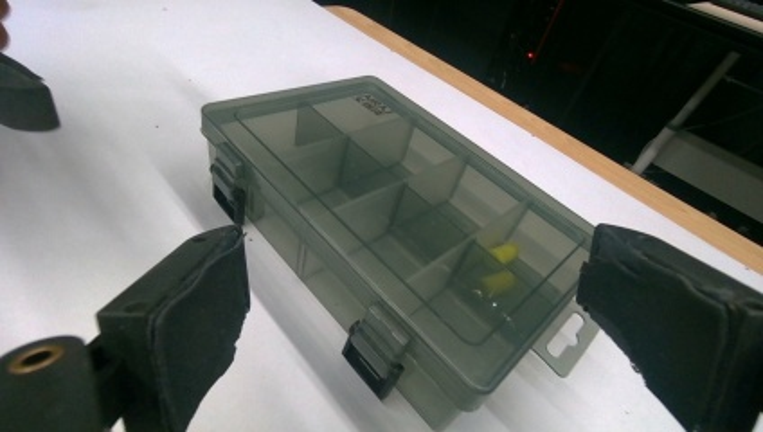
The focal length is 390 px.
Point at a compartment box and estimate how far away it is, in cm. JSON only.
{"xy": [430, 247], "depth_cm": 23.2}
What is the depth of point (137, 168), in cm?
23.2
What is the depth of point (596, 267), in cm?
8.8
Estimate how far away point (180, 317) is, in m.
0.062
